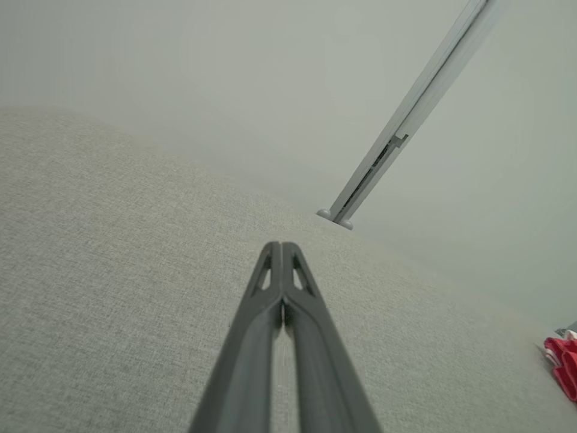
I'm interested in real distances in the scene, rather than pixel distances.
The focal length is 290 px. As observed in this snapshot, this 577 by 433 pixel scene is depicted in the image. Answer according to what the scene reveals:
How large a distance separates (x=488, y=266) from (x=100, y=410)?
3.320 ft

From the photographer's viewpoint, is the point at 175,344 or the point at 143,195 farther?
the point at 143,195

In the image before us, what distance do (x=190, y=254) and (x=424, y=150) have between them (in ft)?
2.122

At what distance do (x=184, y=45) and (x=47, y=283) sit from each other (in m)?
0.597

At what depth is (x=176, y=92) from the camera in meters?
0.660

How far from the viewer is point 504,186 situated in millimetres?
748

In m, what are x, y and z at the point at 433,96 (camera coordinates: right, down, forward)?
(0.323, -0.266, 0.656)

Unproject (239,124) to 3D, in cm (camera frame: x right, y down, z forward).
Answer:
(-11.2, -21.4, 69.1)

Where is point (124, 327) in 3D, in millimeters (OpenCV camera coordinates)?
(-100, 68, 175)

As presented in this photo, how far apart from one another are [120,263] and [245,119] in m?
0.539

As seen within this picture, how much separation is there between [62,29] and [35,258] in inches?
26.04

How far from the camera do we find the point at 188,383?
166 mm

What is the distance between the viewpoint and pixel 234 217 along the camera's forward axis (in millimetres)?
330

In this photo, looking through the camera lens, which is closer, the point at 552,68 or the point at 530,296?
the point at 552,68

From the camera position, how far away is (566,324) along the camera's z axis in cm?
98.0

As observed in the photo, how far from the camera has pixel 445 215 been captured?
0.791 metres

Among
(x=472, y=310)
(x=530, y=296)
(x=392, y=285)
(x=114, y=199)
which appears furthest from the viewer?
(x=530, y=296)

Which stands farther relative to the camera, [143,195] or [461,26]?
[461,26]

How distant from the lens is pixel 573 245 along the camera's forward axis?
2.725 ft

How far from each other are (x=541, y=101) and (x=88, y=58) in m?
1.006

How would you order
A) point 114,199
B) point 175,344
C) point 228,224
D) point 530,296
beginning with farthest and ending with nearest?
point 530,296
point 228,224
point 114,199
point 175,344

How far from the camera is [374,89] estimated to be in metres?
0.654

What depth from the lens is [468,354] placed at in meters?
0.314
